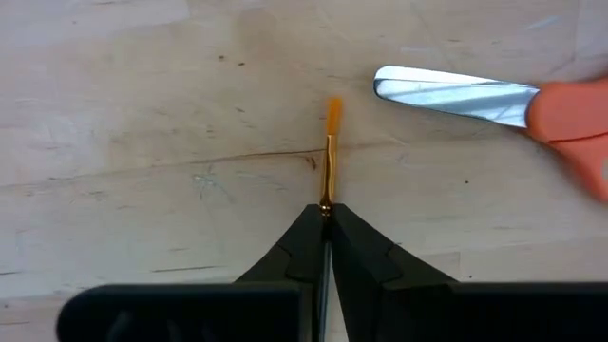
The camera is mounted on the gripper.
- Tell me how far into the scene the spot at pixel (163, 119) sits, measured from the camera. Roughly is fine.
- 11 cm
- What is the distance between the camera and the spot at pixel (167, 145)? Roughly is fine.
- 11 cm
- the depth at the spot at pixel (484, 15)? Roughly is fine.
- 11 cm
